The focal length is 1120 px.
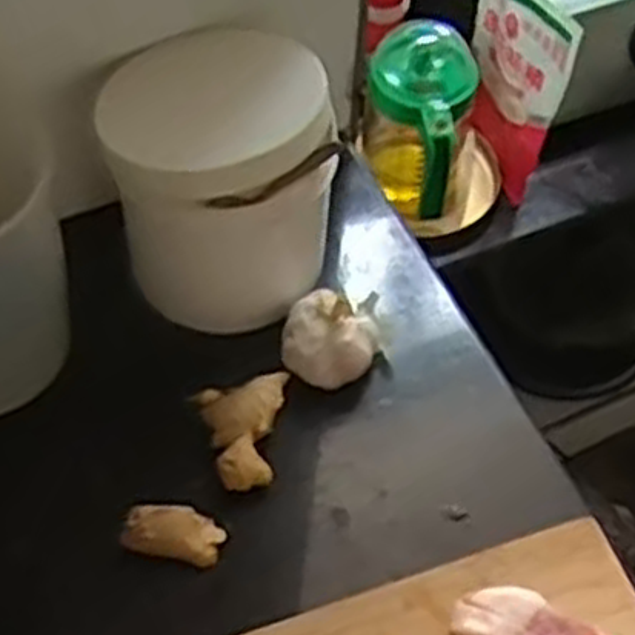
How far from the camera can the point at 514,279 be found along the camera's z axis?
1.350 meters

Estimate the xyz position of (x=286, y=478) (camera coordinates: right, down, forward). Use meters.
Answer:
(-0.017, 0.090, 0.622)

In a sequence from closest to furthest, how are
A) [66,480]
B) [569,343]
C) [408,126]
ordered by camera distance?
[66,480] → [408,126] → [569,343]

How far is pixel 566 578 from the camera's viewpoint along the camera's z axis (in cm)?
57.6

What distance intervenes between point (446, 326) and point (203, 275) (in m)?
0.149

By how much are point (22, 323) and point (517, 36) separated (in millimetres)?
477

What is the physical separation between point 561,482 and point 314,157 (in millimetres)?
229

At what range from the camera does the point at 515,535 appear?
24.02 inches

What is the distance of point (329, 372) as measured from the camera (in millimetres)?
640

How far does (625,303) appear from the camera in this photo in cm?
146.1

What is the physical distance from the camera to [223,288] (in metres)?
0.658

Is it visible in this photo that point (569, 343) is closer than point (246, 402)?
No

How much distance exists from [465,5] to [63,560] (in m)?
0.583

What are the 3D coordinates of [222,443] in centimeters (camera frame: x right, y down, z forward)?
(-5.3, 7.0, 61.8)

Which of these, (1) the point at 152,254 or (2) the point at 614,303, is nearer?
(1) the point at 152,254

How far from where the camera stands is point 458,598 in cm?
57.1

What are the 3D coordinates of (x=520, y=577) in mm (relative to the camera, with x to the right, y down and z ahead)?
(107, 137, 582)

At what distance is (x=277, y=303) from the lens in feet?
2.213

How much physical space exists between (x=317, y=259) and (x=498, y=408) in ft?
0.460

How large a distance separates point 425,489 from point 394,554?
0.043 meters

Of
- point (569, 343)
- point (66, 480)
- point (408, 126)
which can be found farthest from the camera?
point (569, 343)

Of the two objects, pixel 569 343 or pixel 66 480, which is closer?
pixel 66 480

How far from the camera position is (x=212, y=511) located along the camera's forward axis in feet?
2.003
